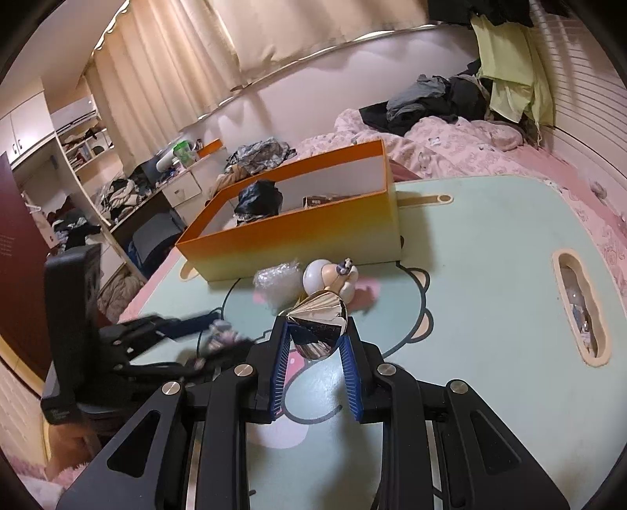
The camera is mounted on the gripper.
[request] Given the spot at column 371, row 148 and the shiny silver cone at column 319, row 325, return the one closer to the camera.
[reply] The shiny silver cone at column 319, row 325.
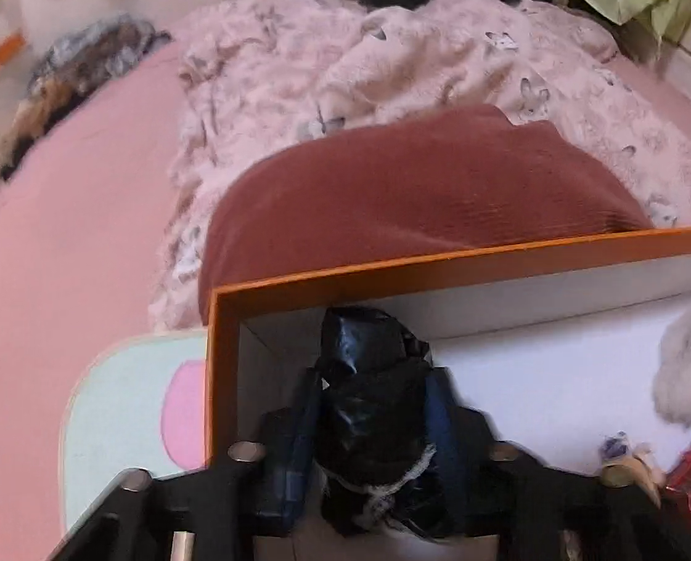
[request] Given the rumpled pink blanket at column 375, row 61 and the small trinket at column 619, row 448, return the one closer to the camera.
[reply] The small trinket.
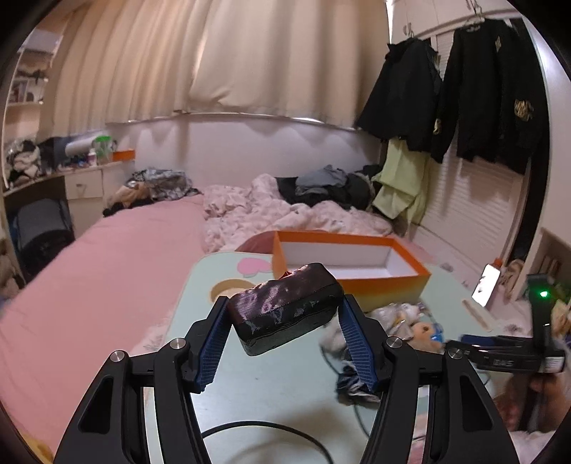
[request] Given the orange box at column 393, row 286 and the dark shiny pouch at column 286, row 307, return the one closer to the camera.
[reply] The dark shiny pouch.
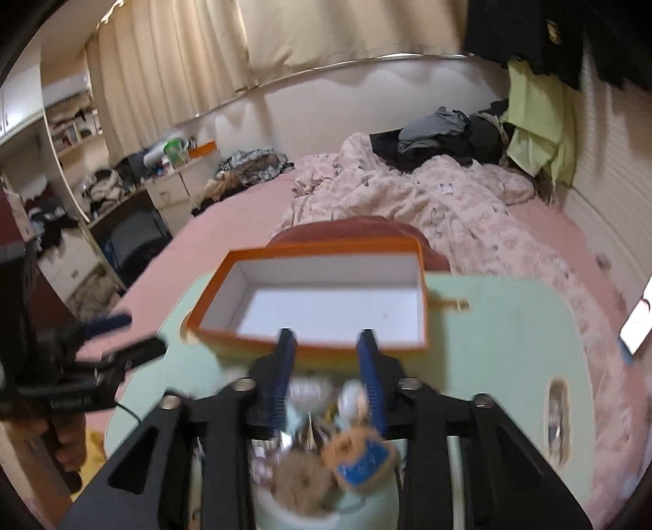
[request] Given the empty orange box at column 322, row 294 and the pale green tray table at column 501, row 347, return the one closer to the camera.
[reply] The pale green tray table.
